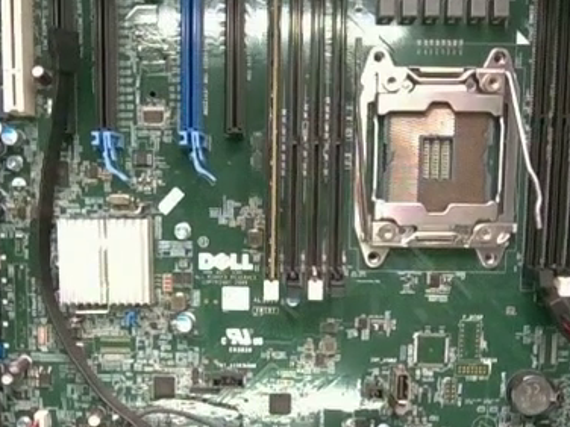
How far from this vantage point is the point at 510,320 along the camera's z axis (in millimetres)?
294

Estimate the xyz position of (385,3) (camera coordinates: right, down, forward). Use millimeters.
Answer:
(46, -96, 286)

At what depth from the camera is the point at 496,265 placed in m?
0.293

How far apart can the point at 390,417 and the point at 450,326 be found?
5.4cm

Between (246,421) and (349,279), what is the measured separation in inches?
3.48

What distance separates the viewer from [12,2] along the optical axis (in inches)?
10.87

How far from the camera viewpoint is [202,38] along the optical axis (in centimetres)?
28.8

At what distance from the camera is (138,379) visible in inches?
11.44

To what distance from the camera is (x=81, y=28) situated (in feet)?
0.944

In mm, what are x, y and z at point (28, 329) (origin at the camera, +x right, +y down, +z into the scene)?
(-129, 58, 290)

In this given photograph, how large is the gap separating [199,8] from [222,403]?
190mm

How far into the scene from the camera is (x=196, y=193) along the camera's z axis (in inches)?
11.44

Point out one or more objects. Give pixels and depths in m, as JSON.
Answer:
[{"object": "open silver processor socket", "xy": [438, 150], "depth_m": 0.290}, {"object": "green motherboard", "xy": [228, 311], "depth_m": 0.291}]

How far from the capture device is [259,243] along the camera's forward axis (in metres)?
0.290

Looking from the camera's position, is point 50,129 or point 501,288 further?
point 501,288

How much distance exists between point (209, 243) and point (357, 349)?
0.089 m
